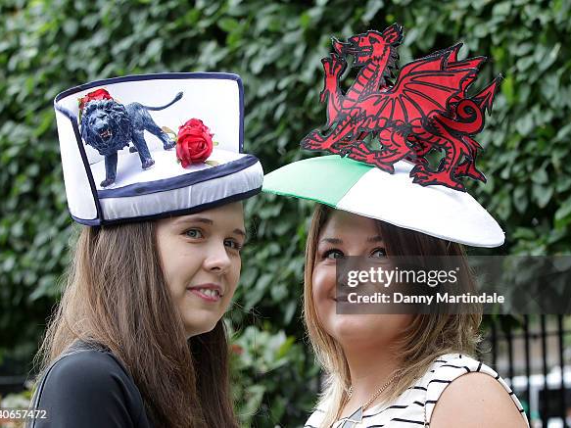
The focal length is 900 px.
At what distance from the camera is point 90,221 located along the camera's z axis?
214 cm

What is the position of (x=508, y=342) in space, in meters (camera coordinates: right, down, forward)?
(1.06, 0.61, 4.29)

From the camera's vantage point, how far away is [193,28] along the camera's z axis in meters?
4.48

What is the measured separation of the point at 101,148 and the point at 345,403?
38.0 inches

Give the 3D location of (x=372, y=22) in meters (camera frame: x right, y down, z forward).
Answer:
(0.38, -0.84, 3.96)

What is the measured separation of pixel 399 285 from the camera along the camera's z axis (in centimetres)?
223

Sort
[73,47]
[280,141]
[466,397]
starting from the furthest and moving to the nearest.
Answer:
[73,47]
[280,141]
[466,397]

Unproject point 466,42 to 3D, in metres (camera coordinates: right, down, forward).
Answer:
(0.72, -0.68, 3.58)

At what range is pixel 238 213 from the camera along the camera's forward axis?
222cm

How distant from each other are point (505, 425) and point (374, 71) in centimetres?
94

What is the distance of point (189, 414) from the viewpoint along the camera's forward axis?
2097mm

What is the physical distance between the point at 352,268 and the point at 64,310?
723mm

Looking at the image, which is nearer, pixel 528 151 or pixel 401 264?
pixel 401 264

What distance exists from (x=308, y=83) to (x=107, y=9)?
4.51ft

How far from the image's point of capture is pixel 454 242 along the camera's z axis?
7.32 ft

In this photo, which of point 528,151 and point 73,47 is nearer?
point 528,151

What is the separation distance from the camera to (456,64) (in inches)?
87.9

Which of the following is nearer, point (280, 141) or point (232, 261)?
point (232, 261)

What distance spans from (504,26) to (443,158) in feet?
4.86

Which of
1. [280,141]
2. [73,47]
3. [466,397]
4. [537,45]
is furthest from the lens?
[73,47]

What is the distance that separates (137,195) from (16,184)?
10.9 feet

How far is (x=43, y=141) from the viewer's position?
5069 mm

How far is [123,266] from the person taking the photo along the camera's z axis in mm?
2092
